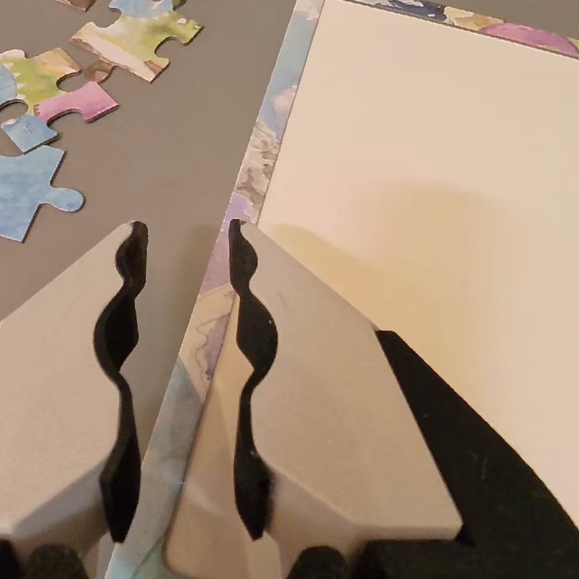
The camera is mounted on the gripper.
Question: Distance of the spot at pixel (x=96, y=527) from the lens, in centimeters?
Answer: 6.8 cm

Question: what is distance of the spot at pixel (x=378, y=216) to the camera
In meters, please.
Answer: 0.217 m

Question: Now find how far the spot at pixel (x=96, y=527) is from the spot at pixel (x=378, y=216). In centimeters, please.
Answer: 17.2 cm

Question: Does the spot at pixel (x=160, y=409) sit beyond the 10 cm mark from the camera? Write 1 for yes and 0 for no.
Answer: 1

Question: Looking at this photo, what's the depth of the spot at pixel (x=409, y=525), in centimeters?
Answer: 6.8 cm

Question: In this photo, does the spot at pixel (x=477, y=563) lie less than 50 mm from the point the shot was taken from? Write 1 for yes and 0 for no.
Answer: 0

